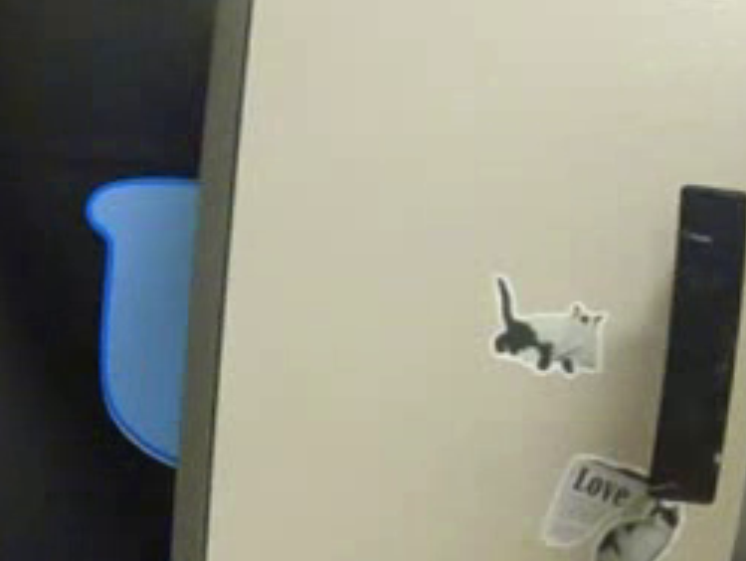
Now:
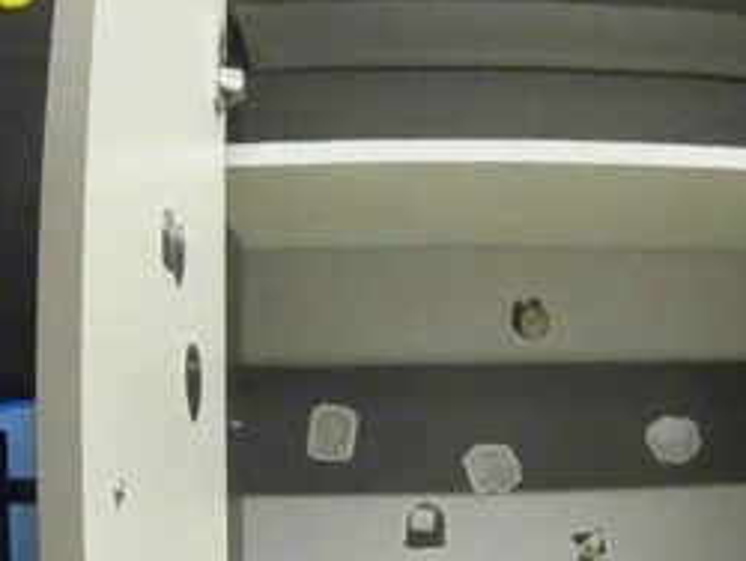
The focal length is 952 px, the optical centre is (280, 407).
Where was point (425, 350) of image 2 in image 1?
hidden
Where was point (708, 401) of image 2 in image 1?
out of view
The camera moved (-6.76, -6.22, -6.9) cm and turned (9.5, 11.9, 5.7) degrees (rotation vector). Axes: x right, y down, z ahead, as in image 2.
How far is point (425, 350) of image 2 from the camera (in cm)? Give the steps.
Match in image 1: hidden, so can't triangulate
Depth ≈ 81.5 cm
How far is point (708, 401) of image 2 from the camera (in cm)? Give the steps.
Match in image 1: out of view, so can't triangulate
Depth ≈ 78.6 cm
